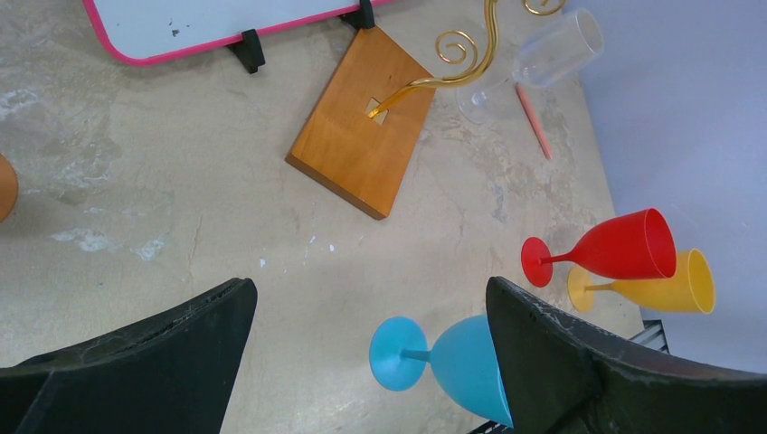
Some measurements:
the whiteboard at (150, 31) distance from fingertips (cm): 28.5
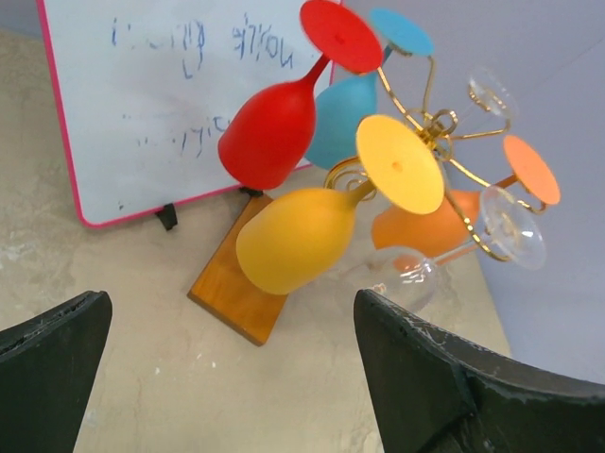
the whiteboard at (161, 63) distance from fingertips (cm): 38.5
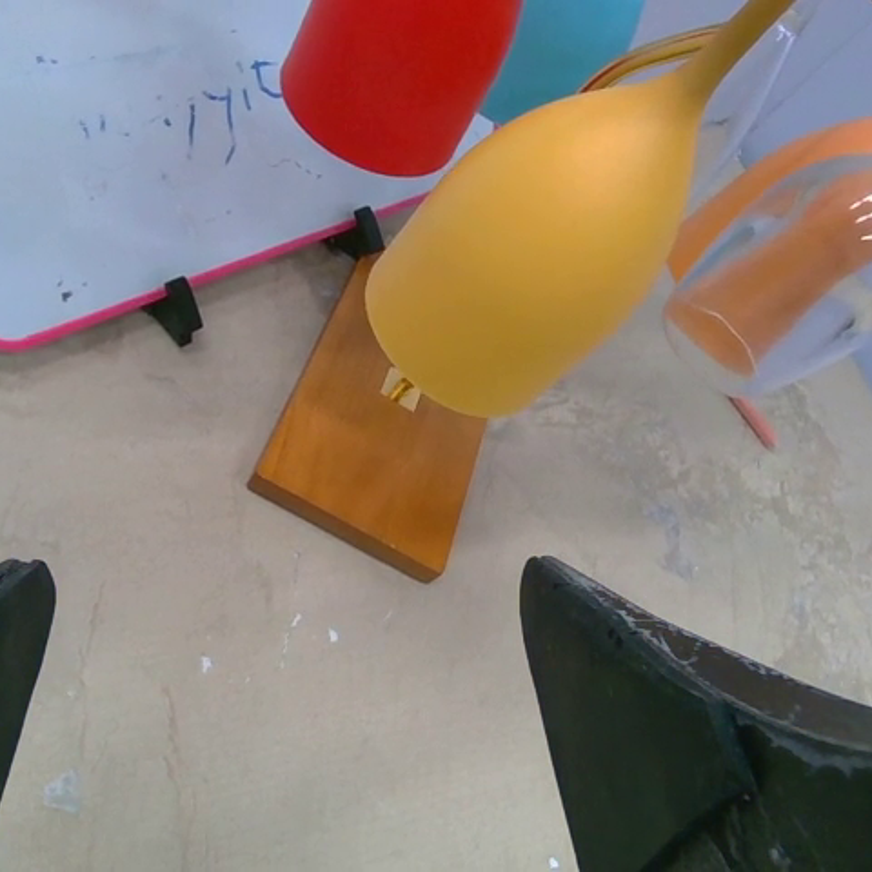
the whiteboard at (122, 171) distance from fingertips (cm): 31.8
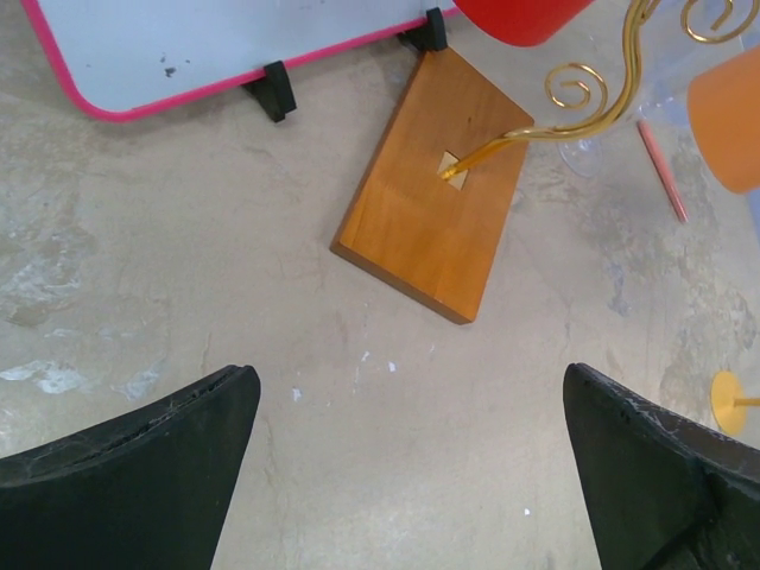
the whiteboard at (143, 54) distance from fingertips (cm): 24.0
